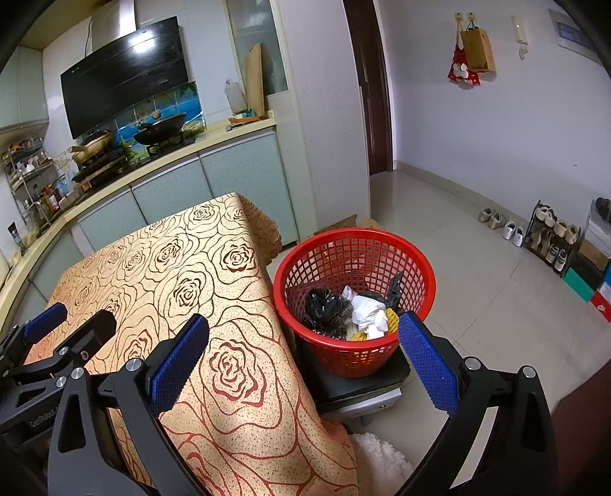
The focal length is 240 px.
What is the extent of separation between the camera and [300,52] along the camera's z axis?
639mm

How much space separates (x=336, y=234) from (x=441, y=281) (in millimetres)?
973

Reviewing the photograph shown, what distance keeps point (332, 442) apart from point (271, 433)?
5.2cm

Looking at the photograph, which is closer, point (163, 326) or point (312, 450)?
point (312, 450)

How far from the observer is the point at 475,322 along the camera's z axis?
826 millimetres

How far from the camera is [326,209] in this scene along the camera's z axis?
3.531 feet

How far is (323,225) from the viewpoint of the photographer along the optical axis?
111.6 cm

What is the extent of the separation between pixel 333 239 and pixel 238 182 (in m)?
0.862

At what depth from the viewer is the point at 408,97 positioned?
1.640m

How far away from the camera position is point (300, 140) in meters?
0.860

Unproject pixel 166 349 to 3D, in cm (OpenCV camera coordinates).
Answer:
(-5.1, 3.7, 7.1)

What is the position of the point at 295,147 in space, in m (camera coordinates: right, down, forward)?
(-0.035, -0.438, 0.927)

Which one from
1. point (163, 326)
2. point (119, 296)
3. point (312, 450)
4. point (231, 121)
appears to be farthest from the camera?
point (231, 121)

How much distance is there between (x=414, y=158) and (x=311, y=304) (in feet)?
7.283

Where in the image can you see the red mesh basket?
(356,274)

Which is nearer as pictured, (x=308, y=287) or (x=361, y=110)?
(x=308, y=287)

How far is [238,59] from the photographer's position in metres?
1.104

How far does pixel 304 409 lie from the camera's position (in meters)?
0.166
